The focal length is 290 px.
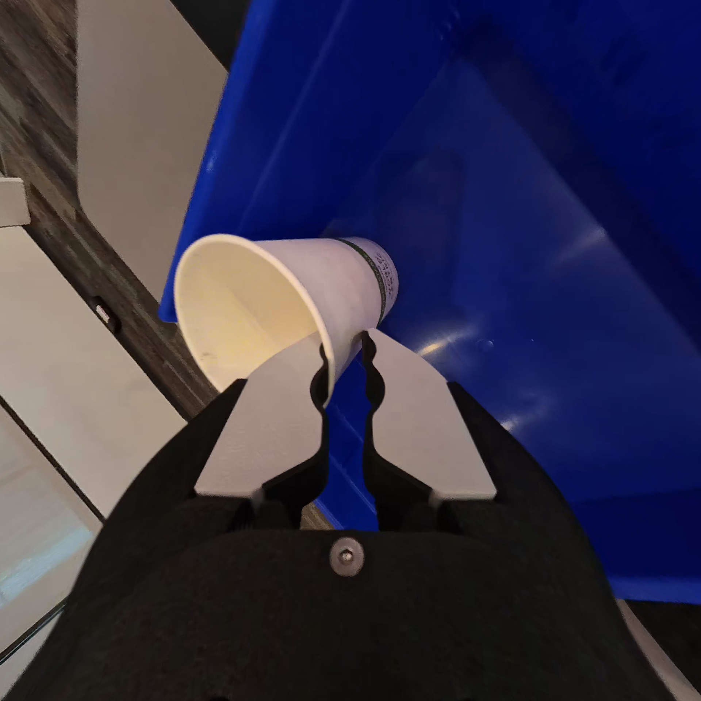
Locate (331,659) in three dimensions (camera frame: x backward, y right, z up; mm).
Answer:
(-39, -3, -41)

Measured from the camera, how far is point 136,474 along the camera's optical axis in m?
2.013

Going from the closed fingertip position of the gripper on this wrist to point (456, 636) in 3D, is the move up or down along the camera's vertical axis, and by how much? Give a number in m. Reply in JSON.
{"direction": "down", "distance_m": 0.048}

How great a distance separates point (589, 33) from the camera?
88 millimetres

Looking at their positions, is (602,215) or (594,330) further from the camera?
(594,330)

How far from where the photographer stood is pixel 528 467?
2.74 inches

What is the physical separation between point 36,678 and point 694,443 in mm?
253

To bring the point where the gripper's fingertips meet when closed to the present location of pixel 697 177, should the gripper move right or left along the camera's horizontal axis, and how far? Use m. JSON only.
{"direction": "right", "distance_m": 0.114}

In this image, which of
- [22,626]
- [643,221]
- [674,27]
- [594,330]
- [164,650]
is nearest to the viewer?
[164,650]

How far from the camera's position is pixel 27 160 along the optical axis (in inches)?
75.78

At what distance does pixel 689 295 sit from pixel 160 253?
0.418 m

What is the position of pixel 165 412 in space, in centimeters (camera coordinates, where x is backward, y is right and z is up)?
(-228.2, -143.5, -48.0)

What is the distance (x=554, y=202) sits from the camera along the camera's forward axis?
0.143m

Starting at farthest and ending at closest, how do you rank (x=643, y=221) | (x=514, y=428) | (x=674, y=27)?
(x=514, y=428) → (x=643, y=221) → (x=674, y=27)

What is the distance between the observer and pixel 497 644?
4.1 centimetres

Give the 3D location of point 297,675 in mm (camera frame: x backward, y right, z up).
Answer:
(-38, -7, -42)

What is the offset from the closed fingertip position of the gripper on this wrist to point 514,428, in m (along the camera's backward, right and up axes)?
(-0.058, 0.114, -0.061)

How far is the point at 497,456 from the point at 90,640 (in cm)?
8.0

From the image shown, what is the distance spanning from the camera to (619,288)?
0.474 ft

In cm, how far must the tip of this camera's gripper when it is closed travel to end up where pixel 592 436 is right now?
16.4

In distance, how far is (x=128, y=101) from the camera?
0.255 metres

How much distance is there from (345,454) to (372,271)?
0.408ft

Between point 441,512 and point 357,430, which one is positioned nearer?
point 441,512

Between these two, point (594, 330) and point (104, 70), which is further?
point (104, 70)

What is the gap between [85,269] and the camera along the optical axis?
86.32 inches

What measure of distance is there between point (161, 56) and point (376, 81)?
205 millimetres

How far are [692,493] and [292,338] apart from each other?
0.239 m
